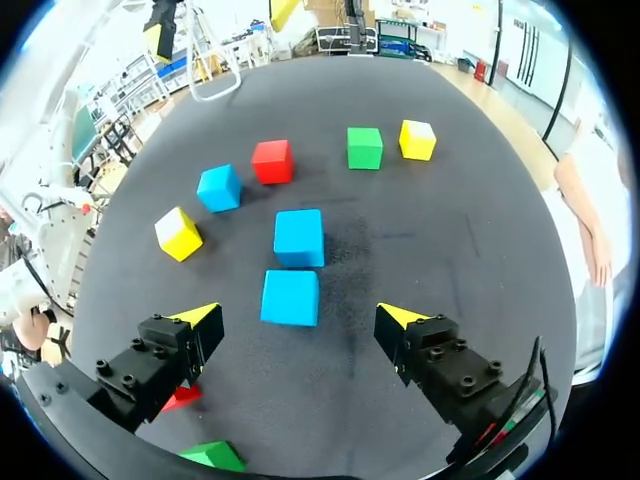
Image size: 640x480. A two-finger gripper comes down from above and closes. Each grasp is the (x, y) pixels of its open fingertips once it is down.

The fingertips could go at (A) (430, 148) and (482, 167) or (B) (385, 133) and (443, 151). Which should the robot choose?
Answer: B

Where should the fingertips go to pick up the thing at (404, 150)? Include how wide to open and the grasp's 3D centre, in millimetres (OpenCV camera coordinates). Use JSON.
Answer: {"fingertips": [[391, 142], [437, 149]], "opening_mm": 53, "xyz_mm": [116, -93, 190]}

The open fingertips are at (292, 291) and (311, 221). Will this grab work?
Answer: No

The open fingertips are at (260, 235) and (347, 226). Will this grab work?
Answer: Yes

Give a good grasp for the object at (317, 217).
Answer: [[269, 248], [338, 244]]

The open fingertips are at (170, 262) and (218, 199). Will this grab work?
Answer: No

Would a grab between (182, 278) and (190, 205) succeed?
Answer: Yes

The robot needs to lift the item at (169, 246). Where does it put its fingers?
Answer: [[164, 254], [205, 221]]

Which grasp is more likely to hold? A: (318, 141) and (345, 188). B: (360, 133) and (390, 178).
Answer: B

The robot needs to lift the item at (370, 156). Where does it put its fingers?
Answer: [[336, 154], [389, 155]]

